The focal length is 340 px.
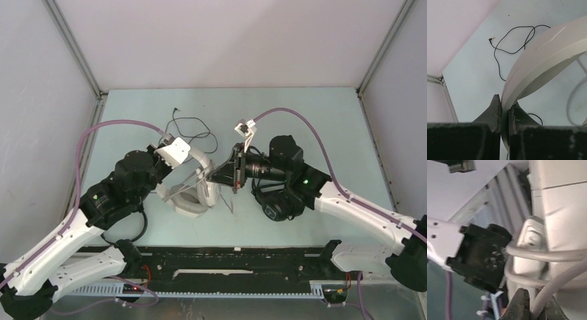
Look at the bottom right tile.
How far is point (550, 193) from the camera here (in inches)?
5.34

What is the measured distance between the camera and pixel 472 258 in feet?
1.495

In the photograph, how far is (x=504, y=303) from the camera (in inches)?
23.35

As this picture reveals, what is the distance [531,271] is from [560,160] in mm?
50

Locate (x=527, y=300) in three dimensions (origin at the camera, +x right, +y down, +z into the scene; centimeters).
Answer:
(0.7, 2.2, 12.2)

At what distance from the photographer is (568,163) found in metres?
0.135

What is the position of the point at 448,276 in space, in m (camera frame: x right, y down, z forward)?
(-0.117, 0.075, 0.712)

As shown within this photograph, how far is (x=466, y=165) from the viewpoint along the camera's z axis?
0.239m

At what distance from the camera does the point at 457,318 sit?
66.3 centimetres

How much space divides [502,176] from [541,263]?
0.631 meters

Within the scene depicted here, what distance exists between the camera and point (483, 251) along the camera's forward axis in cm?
45.8

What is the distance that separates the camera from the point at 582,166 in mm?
134

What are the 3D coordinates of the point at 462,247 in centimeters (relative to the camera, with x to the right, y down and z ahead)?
(-5.8, 1.1, 46.0)

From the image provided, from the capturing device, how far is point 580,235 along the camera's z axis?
0.443 feet
